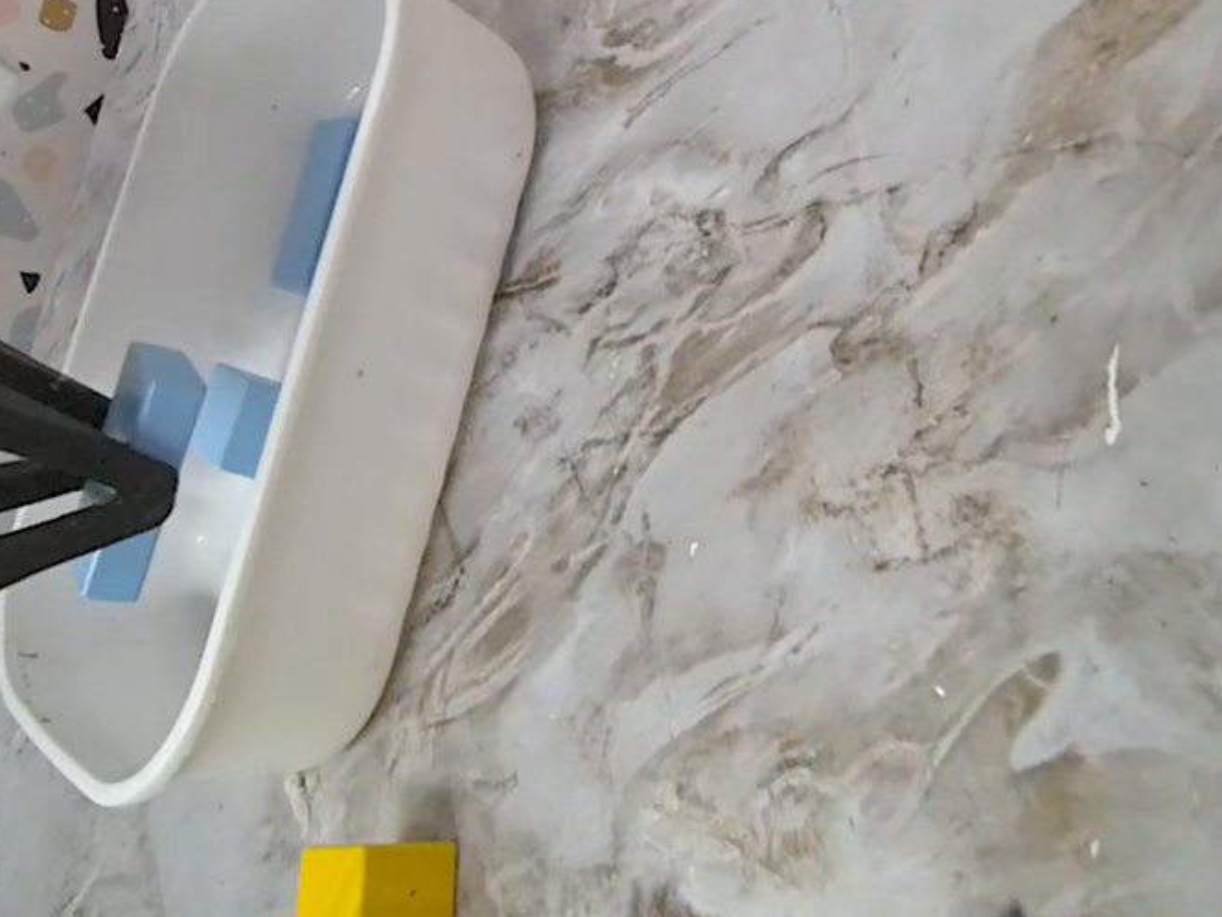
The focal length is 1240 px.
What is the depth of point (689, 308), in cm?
32.7
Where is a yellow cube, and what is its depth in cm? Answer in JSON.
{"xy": [378, 899], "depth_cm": 31.2}
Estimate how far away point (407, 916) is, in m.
0.317
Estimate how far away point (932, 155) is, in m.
0.286
